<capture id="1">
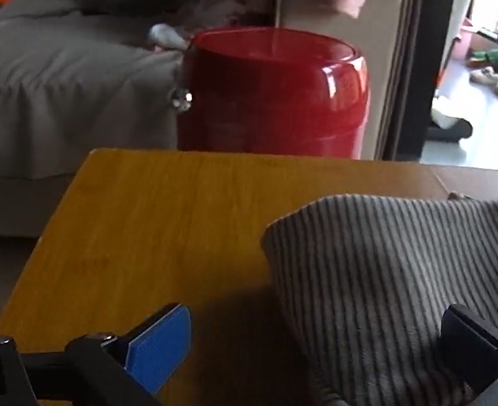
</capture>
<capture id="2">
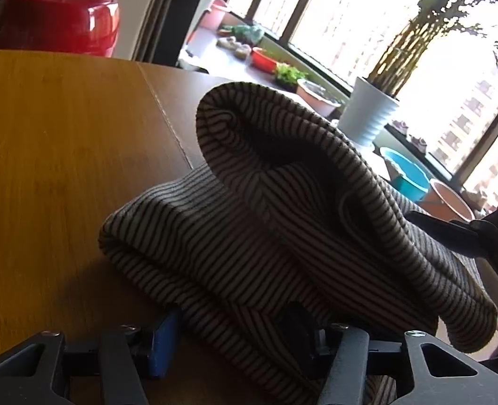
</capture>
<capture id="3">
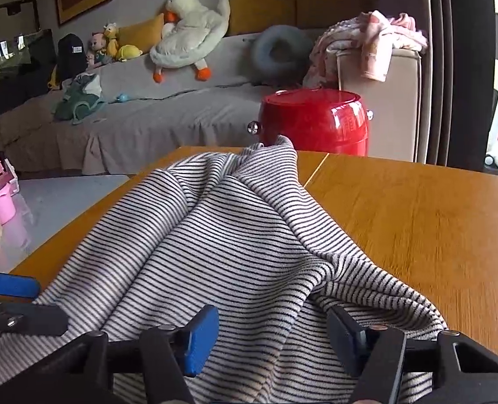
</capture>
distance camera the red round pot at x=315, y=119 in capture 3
64.1 cm

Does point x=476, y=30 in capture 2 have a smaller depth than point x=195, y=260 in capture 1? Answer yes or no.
No

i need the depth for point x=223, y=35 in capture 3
158.0 cm

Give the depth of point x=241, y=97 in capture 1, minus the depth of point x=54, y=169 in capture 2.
31.0 cm

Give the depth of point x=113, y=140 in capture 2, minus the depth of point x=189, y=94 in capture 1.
-26.9 cm

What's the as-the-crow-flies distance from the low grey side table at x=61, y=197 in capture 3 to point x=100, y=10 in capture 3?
195.3 cm

